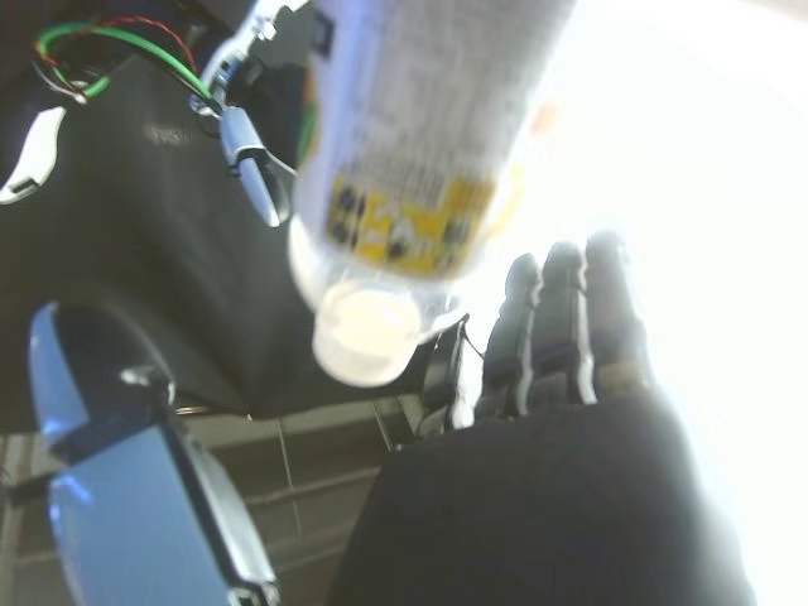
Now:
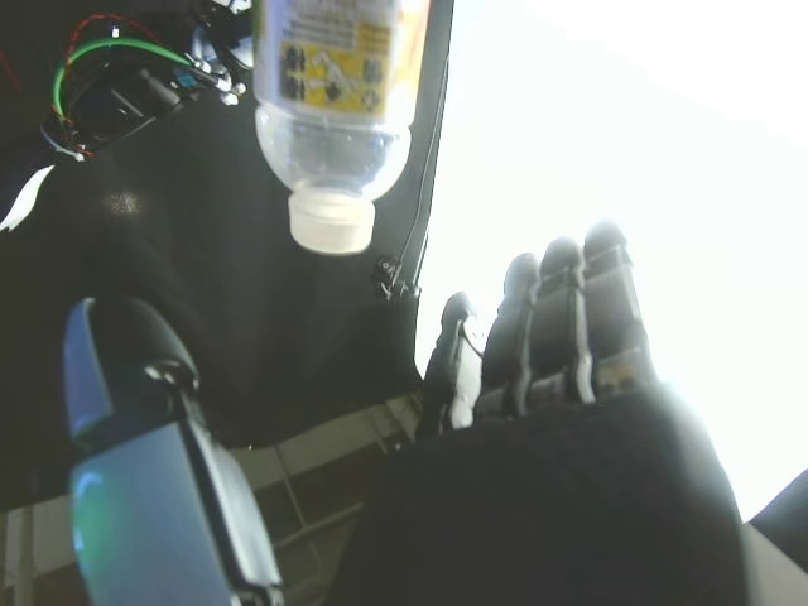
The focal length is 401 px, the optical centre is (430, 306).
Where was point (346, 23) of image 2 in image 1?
[435, 177]
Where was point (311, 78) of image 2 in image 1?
[369, 230]
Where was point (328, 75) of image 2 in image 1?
[394, 232]
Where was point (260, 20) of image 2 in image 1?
[312, 135]
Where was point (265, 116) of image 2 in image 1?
[302, 244]
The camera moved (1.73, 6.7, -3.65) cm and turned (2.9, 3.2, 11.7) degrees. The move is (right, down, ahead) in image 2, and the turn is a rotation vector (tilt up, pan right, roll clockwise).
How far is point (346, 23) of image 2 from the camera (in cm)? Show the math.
Same point in image 1: (435, 177)
Lens distortion: too large to triangulate
Depth by eye ~ 12.3 cm
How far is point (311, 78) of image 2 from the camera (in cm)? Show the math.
Same point in image 1: (369, 230)
Lens distortion: small
With the camera's turn undone = (369, 230) rotated by (-2.9, -3.2, -11.7) degrees = (334, 266)
Parallax in y = 266 - 78 = 188 px
Pixels from centre = 266 - 306 = -40 px
Depth = (focal length * move down - pixels from centre * move ahead) / parallax = (401 * 6.7 - (-40) * (-3.65)) / 188 = (2686.7 - 146) / 188 = 2540.7 / 188 = 13.5 cm
